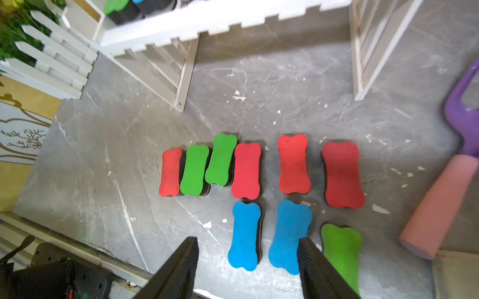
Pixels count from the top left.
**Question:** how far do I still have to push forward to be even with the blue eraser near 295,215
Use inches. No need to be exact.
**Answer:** 3 in.

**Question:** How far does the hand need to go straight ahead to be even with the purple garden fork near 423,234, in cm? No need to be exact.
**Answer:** 5 cm.

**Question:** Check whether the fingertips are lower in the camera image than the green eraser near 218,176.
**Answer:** Yes.

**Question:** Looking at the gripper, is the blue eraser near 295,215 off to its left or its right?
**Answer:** Right.

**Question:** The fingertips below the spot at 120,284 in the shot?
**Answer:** No.

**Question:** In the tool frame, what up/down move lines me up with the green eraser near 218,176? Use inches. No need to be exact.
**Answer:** Down 2 in.

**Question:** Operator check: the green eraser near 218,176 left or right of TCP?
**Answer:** Left.

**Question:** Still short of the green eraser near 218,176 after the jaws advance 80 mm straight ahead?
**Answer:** Yes.

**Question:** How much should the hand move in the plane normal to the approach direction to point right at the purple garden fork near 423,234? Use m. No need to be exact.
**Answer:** Right 0.17 m; down 0.05 m.

